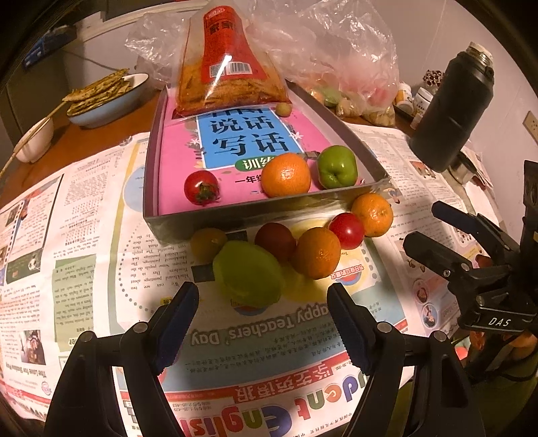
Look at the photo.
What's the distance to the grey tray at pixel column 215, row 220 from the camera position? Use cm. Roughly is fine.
The depth is 15 cm.

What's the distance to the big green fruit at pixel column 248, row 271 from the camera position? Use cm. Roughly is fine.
The depth is 12 cm.

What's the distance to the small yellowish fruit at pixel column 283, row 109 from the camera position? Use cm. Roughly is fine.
The depth is 26 cm.

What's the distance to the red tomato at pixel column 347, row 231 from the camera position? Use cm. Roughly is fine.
The depth is 16 cm.

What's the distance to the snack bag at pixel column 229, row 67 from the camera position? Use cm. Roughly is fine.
The depth is 22 cm.

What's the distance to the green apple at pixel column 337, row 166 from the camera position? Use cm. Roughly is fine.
The depth is 16 cm.

